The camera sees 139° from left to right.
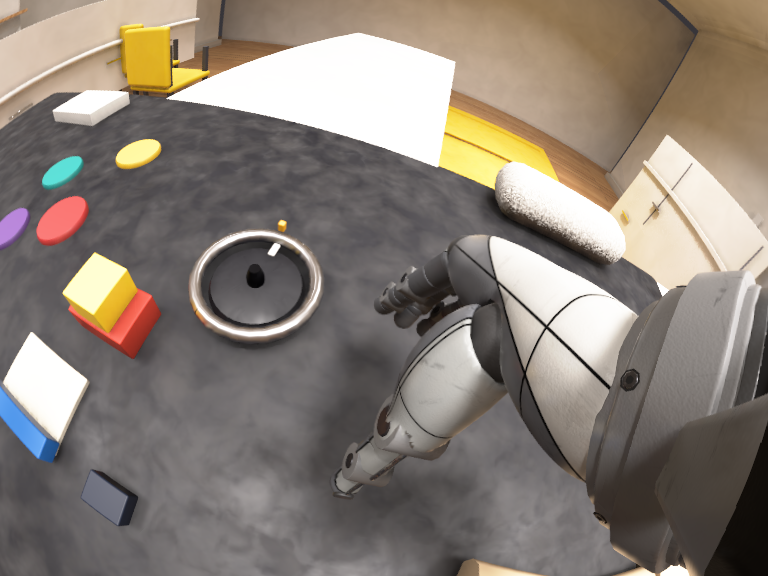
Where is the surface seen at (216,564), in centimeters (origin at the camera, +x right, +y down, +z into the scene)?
(-13.5, 22.3, 16.0)

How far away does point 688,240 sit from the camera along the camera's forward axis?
1455 mm

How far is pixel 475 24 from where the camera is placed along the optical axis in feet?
10.622

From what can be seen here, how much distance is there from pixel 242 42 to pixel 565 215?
18.882 ft

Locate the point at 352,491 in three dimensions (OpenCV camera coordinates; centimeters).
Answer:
(-1.5, 9.7, 13.0)

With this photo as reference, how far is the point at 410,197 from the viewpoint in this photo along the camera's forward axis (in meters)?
0.510

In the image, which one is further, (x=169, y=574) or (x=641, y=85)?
(x=641, y=85)

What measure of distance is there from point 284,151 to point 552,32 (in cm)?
489.6

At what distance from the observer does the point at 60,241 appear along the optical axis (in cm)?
27.4

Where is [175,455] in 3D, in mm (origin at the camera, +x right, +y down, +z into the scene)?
(-180, 145, 205)

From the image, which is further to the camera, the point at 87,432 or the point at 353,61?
the point at 353,61

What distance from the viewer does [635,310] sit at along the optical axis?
522mm

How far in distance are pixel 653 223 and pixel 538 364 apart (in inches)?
110.94

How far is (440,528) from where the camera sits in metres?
0.227

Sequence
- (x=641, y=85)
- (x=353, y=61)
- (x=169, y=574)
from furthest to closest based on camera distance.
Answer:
(x=641, y=85)
(x=353, y=61)
(x=169, y=574)

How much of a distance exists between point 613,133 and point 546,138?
1.326m

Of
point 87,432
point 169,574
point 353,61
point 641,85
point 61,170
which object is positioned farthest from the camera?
point 641,85

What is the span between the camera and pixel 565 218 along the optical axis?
500 millimetres

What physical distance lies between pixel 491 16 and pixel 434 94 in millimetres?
3962

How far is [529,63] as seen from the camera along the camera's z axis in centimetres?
345.9

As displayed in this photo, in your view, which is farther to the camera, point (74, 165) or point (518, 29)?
point (518, 29)

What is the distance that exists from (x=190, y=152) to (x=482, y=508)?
2.160 feet

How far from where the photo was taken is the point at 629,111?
3.400 meters
